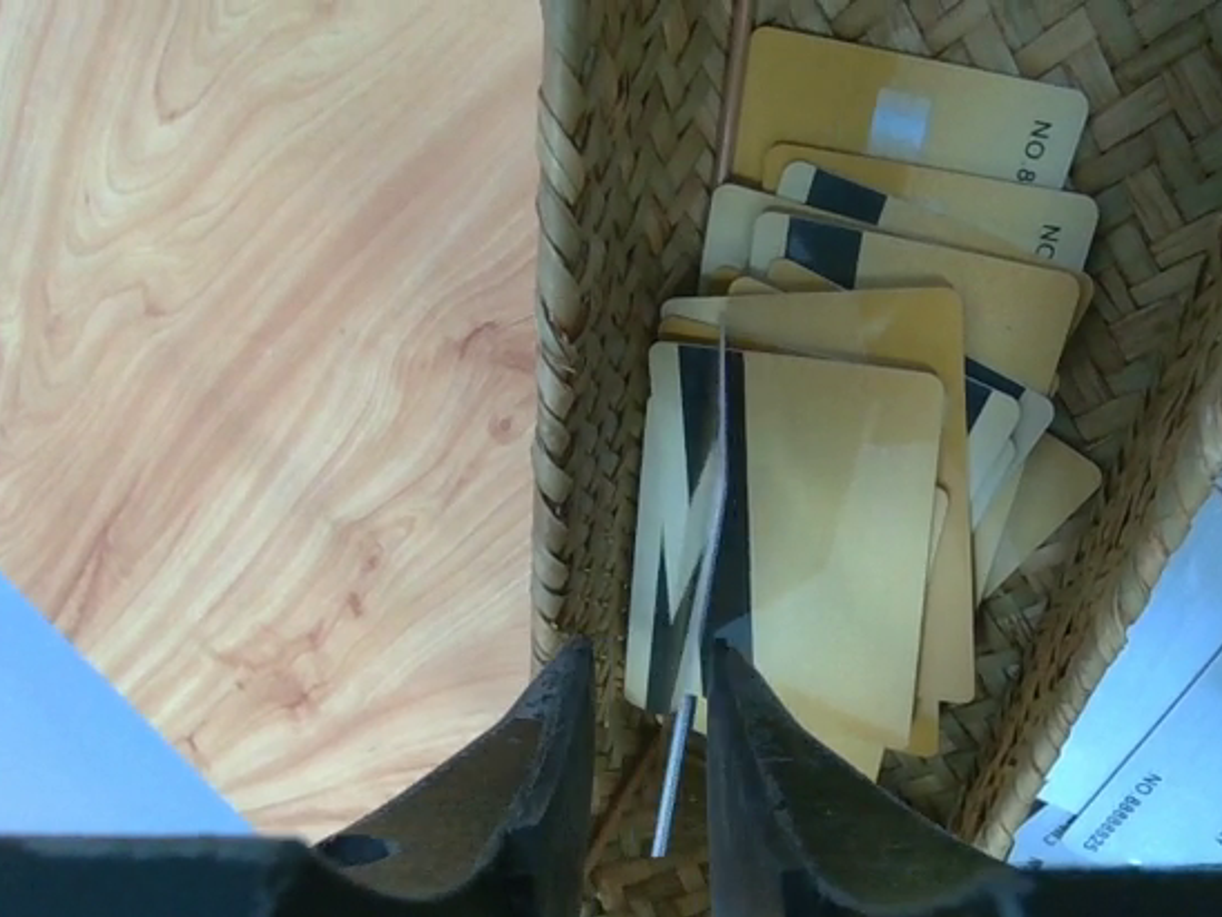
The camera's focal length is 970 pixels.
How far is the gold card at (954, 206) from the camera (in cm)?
15.3
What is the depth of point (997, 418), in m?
0.159
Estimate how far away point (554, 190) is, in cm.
11.8
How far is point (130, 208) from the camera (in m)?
0.241
